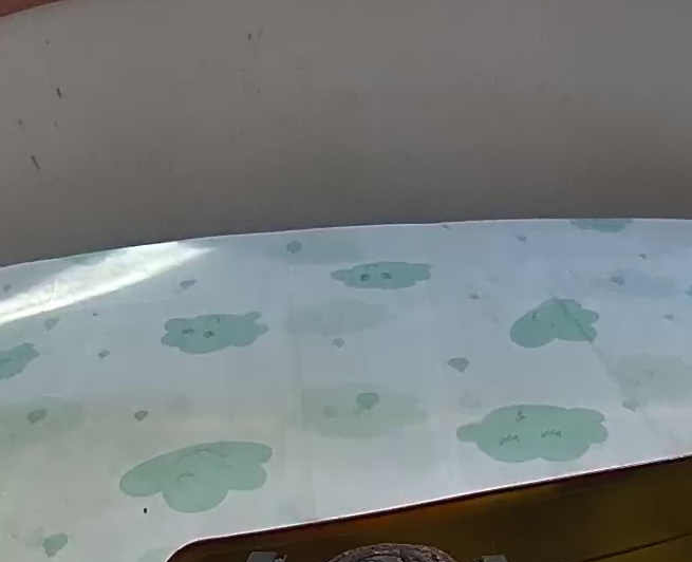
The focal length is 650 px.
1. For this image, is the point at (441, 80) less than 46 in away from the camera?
Yes
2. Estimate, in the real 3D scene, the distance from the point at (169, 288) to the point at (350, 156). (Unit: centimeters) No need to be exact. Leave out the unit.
24
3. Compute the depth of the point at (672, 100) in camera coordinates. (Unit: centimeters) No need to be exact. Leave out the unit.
59
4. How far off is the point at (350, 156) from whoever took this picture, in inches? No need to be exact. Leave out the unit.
24
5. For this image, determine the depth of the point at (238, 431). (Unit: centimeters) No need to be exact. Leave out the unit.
30
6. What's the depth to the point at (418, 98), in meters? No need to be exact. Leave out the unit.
0.59
